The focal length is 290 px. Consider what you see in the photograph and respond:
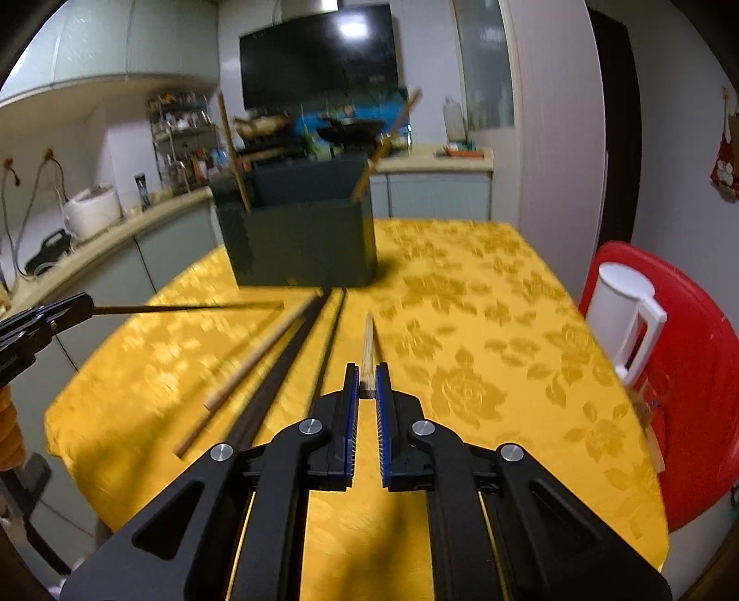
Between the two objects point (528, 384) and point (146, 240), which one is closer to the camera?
point (528, 384)

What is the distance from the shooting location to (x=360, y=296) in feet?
1.146

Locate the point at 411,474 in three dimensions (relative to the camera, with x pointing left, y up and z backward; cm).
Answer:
(-1.2, -4.4, -6.3)

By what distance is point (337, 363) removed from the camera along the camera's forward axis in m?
0.253

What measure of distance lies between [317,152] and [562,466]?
1672mm

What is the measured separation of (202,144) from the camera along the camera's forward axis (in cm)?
129.7

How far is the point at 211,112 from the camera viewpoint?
1282mm

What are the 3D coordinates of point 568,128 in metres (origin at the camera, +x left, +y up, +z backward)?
(-0.566, 0.491, -0.530)

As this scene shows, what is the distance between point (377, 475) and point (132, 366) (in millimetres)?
315

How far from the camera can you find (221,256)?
542mm

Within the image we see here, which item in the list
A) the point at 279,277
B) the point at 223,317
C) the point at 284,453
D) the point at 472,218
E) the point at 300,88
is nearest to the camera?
the point at 284,453

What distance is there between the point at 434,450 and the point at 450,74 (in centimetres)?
166.8

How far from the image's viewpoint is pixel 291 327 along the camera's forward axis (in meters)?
0.305

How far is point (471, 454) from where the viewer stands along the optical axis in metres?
0.070

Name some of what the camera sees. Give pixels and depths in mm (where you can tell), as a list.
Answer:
- red stool [693, 361]
- tan chopstick [233, 382]: 237 mm
- yellow tablecloth [462, 333]: 271 mm
- holder [300, 241]: 340 mm
- white jug [628, 315]
- pale bamboo chopstick [368, 342]

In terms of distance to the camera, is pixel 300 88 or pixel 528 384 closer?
pixel 528 384

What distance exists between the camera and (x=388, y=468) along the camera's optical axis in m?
0.065

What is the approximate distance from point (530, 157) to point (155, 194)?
60.89 inches
